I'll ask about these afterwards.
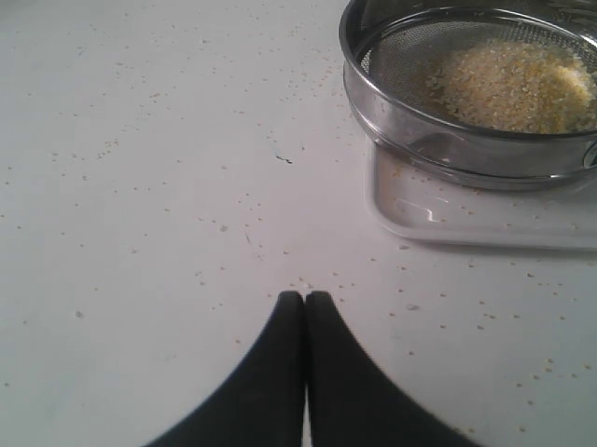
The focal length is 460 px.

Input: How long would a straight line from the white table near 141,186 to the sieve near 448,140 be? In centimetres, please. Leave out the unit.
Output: 20.1
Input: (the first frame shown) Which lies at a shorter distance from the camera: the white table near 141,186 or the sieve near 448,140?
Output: sieve
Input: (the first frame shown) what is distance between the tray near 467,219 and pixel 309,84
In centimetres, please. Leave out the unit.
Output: 17.2
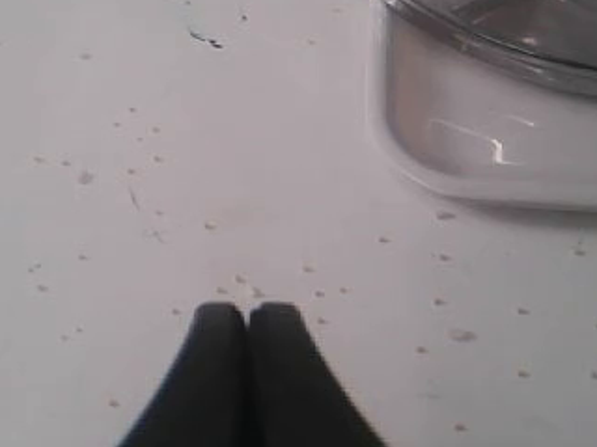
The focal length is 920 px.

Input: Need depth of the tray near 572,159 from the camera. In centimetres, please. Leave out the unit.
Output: 27.9
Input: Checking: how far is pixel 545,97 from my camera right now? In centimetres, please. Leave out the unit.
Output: 29.0
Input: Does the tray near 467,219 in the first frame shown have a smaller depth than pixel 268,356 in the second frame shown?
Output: No
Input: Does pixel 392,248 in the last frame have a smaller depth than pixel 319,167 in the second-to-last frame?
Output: Yes
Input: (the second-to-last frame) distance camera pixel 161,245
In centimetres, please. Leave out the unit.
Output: 28.1
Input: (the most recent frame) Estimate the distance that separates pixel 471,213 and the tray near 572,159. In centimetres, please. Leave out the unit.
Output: 3.6
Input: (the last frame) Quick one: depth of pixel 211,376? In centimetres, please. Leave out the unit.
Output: 9.7
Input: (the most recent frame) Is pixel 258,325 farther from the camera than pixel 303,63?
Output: No
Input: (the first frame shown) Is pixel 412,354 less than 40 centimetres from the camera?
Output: Yes
